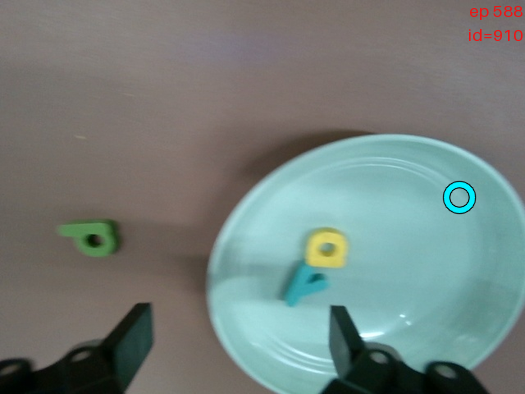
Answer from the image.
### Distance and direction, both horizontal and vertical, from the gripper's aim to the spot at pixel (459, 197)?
Right 13.1 centimetres, then up 5.6 centimetres

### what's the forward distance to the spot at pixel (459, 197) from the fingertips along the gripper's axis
Roughly 3.5 centimetres

